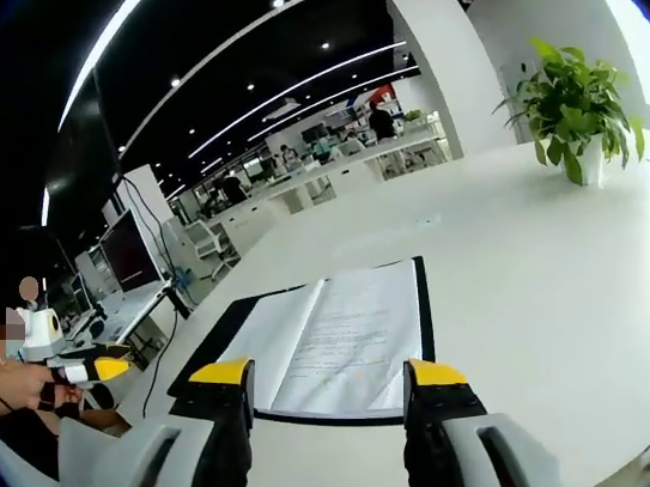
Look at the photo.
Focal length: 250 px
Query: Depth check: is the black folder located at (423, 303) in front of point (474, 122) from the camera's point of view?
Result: Yes.
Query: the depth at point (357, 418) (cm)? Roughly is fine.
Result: 22 centimetres.
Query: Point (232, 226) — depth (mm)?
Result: 2901 millimetres.
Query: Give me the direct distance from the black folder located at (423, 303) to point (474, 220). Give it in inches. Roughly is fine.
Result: 11 inches.
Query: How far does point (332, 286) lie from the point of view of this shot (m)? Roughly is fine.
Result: 0.47 metres.
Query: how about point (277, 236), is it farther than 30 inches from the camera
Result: Yes.
